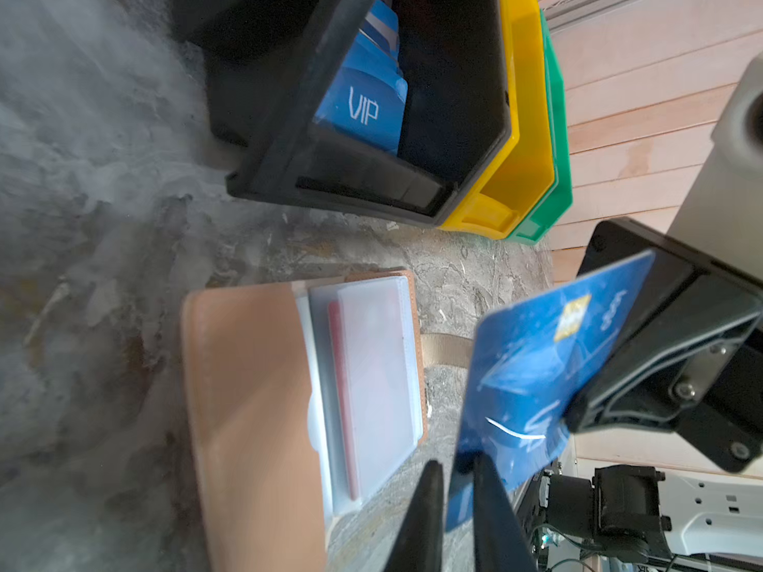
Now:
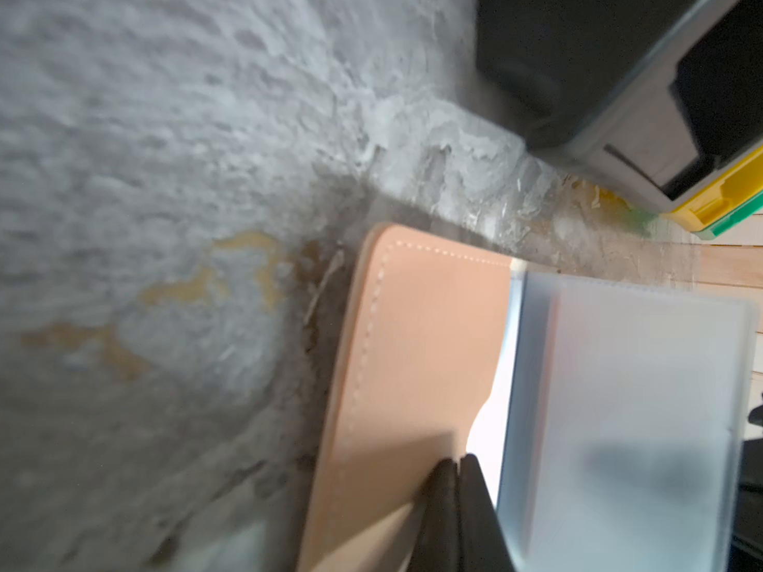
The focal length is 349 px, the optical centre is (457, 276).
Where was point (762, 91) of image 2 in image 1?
[474, 134]
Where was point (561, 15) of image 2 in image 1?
[254, 99]
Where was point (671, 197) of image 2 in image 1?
[430, 214]
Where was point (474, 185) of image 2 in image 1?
[226, 222]
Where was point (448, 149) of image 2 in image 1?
[188, 197]
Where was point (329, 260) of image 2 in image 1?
[50, 292]
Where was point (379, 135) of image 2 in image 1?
[100, 193]
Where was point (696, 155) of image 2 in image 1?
[437, 183]
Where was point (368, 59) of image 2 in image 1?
[79, 139]
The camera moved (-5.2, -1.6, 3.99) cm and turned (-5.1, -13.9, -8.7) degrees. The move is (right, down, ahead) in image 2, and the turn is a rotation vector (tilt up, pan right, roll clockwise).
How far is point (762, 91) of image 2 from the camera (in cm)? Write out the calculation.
Match in image 1: (474, 134)
Lens distortion: small, but non-square pixels can throw off triangulation
Depth ≈ 13.3 cm
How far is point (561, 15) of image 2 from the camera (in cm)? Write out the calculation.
Match in image 1: (254, 99)
Lens distortion: small, but non-square pixels can throw off triangulation
Depth ≈ 8.0 cm
